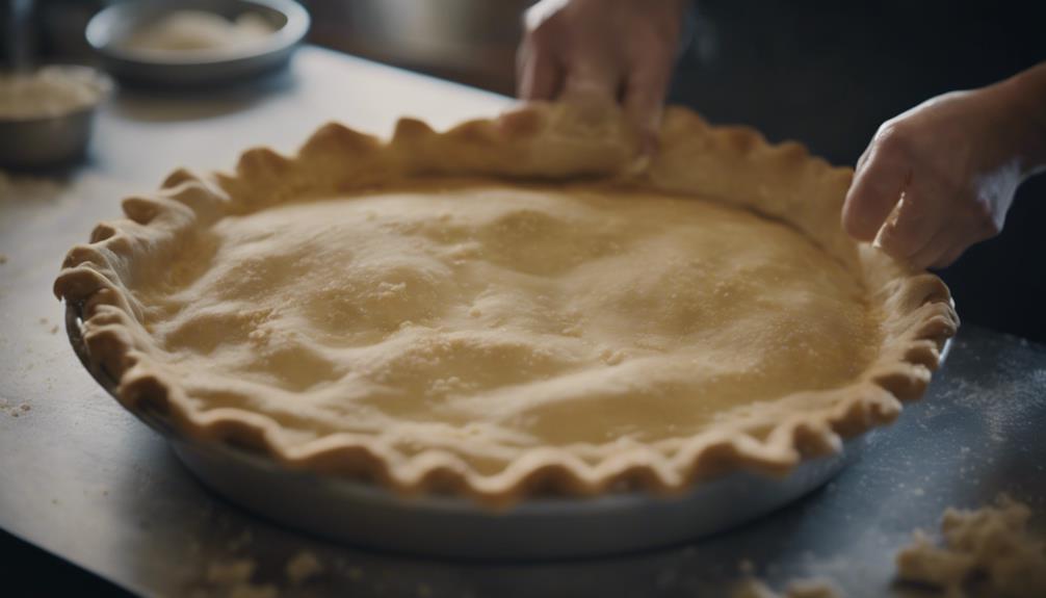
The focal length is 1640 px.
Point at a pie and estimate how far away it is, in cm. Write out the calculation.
Location: (513, 305)
Edges: (54, 285), (951, 317)
Span in pixels = √((951 − 54)² + (317 − 285)²) = 898 px
True span ≈ 33.5 cm
Distance = focal length × true span / span in pixels = 1640 × 33.5 / 898 = 61.2 cm
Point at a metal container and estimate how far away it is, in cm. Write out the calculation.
Location: (474, 518)
Edges: (92, 373), (857, 455)
Span in pixels = √((857 − 92)² + (455 − 373)²) = 769 px
True span ≈ 24.7 cm
Distance = focal length × true span / span in pixels = 1640 × 24.7 / 769 = 52.7 cm
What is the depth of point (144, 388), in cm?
53.9
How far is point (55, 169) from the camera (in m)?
0.855
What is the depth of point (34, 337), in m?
0.667
